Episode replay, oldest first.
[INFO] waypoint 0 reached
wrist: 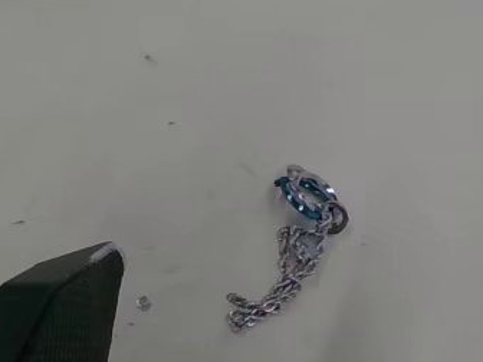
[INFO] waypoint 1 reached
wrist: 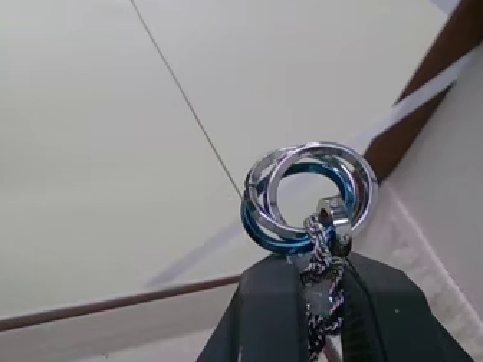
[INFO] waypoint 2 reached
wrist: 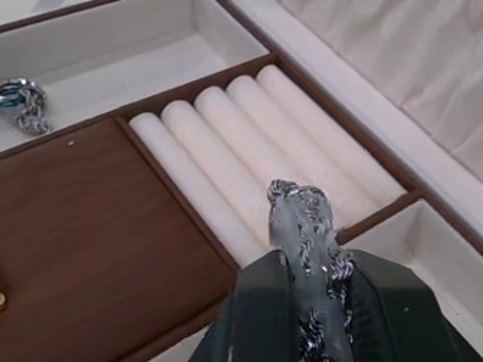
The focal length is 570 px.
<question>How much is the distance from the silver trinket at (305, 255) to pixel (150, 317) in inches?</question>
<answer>around 2.8 inches</answer>
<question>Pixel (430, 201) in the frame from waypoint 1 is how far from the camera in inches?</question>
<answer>around 9.8 inches</answer>
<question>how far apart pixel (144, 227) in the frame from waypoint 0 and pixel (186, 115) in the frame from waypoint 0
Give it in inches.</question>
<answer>around 1.8 inches</answer>
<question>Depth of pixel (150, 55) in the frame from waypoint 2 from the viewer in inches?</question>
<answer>around 11.1 inches</answer>
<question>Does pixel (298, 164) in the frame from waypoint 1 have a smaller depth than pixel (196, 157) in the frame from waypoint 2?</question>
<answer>yes</answer>
